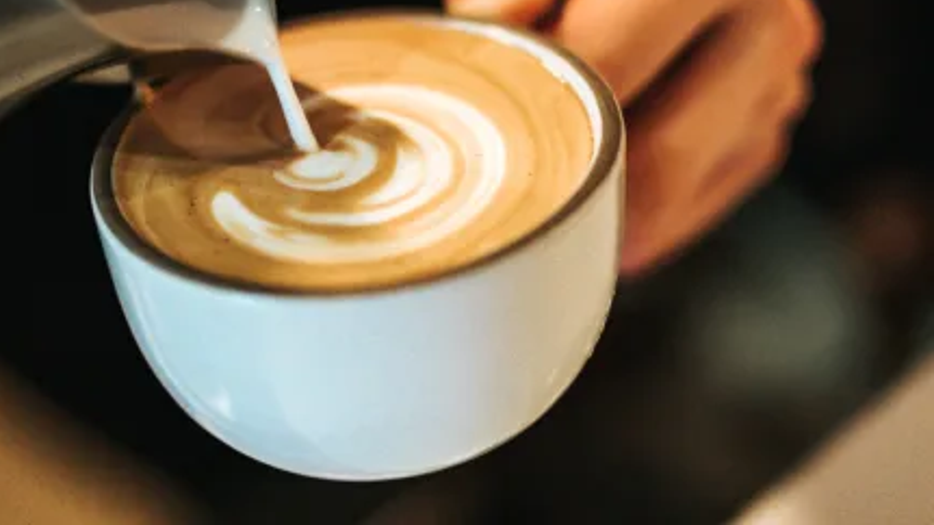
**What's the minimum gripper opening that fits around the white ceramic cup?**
Best guess: 80 mm.

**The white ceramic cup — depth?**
330 mm from the camera.

